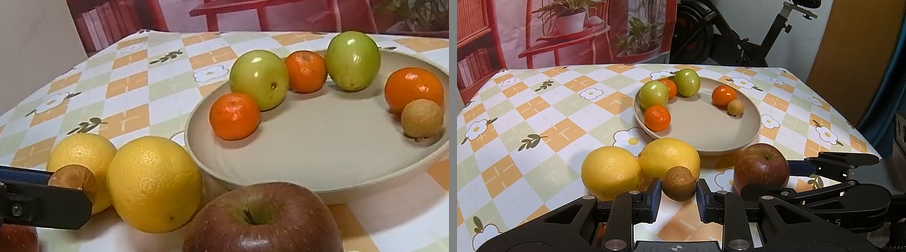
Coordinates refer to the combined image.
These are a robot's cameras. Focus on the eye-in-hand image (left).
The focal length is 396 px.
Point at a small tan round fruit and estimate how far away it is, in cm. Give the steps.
Pixel: (422, 118)
Endpoints: (421, 98), (421, 140)
Apparent span = 140 - 98 = 42 px
Actual span ~ 2.6 cm
Depth = focal length * actual span / apparent span = 396 * 2.6 / 42 = 24.5 cm
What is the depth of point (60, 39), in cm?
111.2
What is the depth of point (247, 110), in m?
0.282
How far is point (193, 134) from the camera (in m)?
0.278
